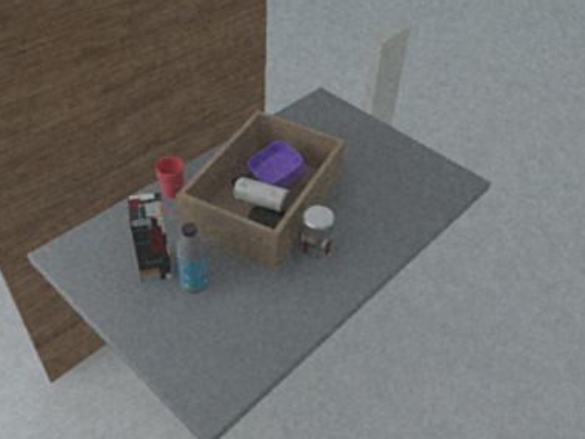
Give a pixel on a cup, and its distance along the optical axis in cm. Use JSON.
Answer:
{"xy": [170, 180], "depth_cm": 148.9}

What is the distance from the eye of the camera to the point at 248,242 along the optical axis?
4.508ft

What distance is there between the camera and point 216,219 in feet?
4.509

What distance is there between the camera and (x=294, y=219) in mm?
1391

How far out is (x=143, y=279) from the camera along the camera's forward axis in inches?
53.06

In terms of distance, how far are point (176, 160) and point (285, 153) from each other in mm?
283

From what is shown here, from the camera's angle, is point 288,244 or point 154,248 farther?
point 288,244

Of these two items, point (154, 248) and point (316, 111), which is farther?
point (316, 111)

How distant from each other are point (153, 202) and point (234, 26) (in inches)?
33.34

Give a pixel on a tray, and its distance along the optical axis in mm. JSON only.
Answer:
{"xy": [277, 165], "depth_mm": 1565}

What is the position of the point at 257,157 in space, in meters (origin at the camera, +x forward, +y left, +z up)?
(1.569, 0.091, 0.160)

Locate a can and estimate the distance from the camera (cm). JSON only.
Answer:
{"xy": [262, 194], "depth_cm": 141.4}

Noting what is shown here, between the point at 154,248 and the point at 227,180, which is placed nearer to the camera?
the point at 154,248

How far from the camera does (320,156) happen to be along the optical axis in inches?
63.38

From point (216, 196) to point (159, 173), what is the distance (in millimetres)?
160

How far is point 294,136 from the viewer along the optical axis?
160.7 cm

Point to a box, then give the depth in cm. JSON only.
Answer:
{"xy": [150, 236], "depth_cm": 125.6}

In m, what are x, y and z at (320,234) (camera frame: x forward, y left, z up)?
(1.364, -0.064, -0.034)

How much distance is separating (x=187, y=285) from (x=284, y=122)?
1.724 feet

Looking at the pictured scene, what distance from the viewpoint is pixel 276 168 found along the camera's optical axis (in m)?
1.560

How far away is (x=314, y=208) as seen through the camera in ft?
4.554
